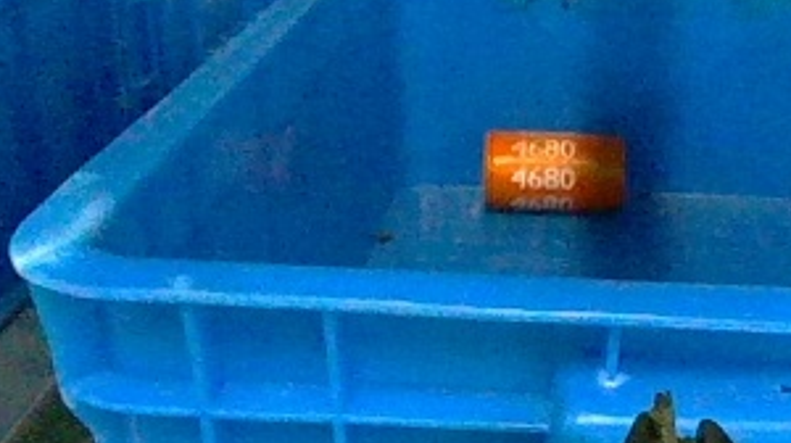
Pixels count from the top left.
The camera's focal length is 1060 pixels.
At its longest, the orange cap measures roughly 7.9cm.
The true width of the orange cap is 4.5cm.
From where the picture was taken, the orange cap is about 59.1cm away.
